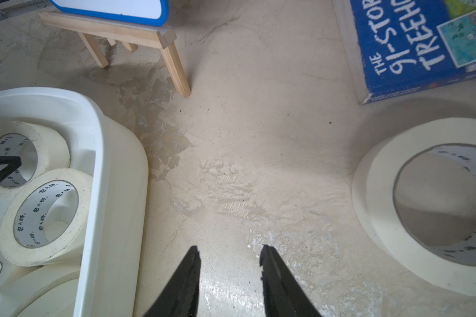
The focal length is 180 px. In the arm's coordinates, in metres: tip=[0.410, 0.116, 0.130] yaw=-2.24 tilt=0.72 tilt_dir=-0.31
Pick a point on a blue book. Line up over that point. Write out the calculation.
Blue book: at (409, 55)
Spot straight below the gripper: (262, 225)
Gap right in the image ≈ 0.138 m
Gap up in the image ≈ 0.146 m
Image right, in the arm's axes = (cos(yaw), sin(yaw)) = (cos(-2.24), sin(-2.24)) = (-0.620, -0.784)
Image up, in the arm's axes = (-sin(yaw), cos(yaw)) = (0.784, -0.620)
Move = gap right × image right + gap up × image up = 0.138 × (-0.620, -0.784) + 0.146 × (0.784, -0.620) = (0.029, -0.199) m
Goal = tip + move = (0.410, 0.116) + (0.029, -0.199) = (0.439, -0.083) m
Distance to move = √(0.029² + (-0.199)²) = 0.201 m
Lined up before moving (within 0.02 m)? 0.201 ≥ 0.02, so no
